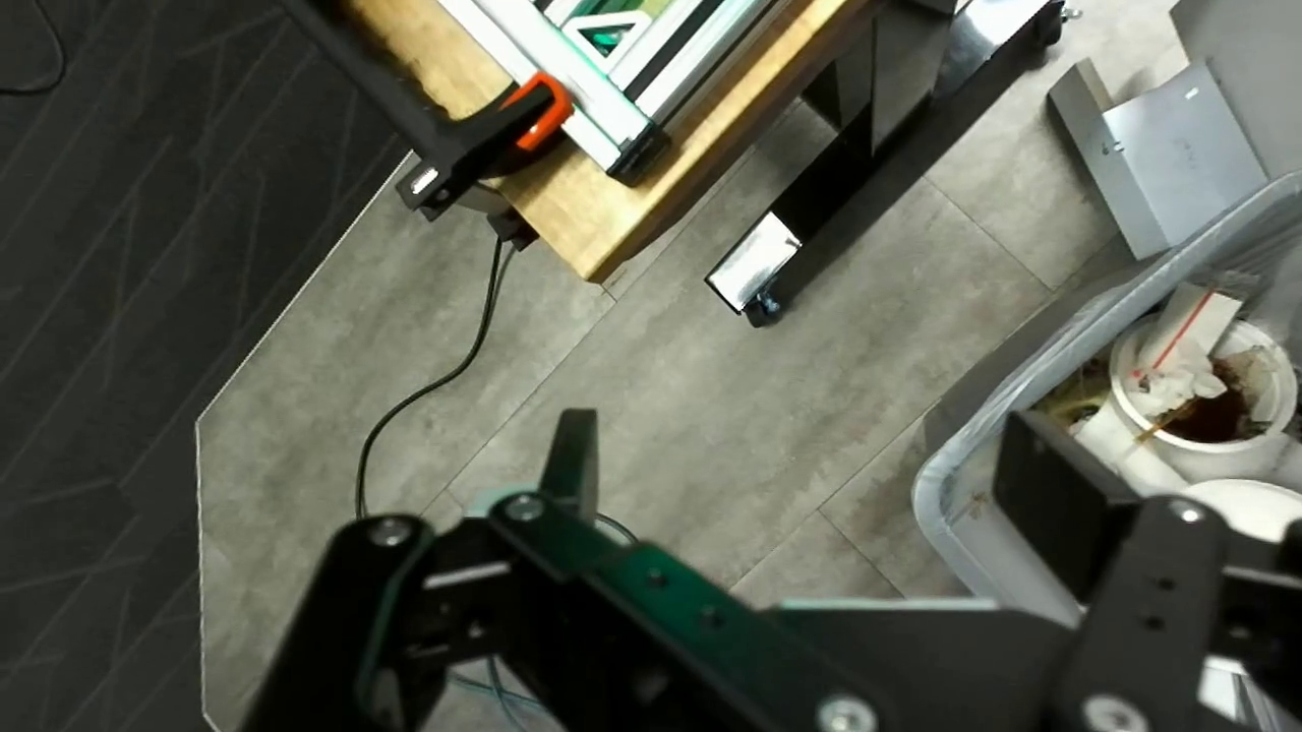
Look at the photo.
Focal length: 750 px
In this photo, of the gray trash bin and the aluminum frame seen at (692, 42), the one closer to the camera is the aluminum frame.
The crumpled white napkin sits 73.3 centimetres from the camera.
